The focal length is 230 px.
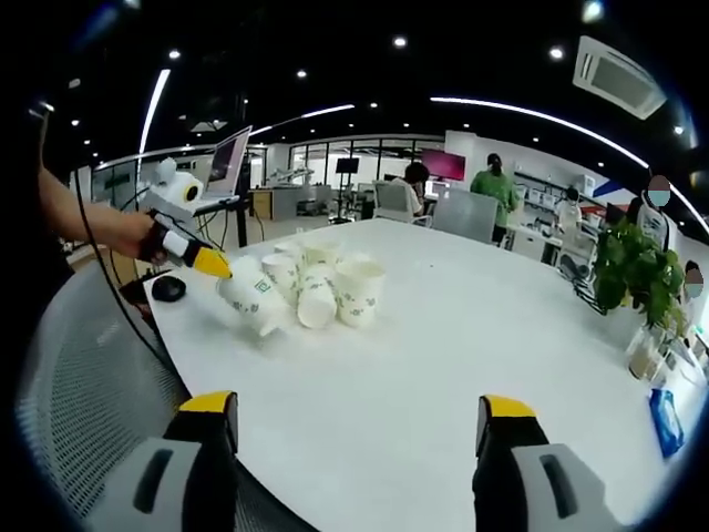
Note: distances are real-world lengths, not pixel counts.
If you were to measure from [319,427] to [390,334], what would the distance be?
0.481 ft

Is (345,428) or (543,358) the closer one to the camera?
(345,428)

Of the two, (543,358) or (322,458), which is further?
(543,358)

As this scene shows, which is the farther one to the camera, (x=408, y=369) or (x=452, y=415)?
(x=408, y=369)

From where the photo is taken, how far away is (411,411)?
18.2 cm

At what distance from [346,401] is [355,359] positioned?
2.17 inches

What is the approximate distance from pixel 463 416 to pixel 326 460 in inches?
5.19

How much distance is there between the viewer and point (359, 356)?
0.797ft

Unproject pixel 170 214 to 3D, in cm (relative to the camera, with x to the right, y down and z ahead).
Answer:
(-23.3, -7.1, 22.2)

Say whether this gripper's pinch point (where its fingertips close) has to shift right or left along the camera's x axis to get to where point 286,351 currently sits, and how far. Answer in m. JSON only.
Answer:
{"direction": "left", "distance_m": 0.086}

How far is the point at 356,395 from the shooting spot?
198 mm

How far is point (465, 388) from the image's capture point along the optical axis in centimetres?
20.3

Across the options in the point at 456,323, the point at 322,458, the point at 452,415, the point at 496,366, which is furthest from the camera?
the point at 456,323

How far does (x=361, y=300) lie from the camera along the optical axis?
28.8 centimetres

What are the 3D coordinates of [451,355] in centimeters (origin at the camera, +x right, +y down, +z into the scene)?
(11.6, 10.1, 24.7)

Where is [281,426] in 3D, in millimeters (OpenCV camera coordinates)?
(-61, 133, 160)

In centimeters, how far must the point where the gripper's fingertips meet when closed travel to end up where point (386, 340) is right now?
14.6

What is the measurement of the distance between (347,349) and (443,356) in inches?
4.45

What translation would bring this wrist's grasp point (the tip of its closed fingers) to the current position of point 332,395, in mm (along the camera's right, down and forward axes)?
(-31, 62, 68)

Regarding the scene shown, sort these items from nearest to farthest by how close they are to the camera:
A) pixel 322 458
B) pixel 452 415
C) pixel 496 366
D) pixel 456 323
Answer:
pixel 322 458, pixel 452 415, pixel 496 366, pixel 456 323

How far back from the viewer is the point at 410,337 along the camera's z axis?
27.4cm

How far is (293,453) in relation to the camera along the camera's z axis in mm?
138

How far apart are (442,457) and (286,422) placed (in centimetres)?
13.7

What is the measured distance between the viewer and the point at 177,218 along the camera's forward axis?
23.5 centimetres

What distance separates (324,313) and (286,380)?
0.325ft

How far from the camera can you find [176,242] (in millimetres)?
202

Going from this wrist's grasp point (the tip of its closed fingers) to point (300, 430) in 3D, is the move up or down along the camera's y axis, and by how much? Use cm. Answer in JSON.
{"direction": "down", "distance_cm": 8.0}
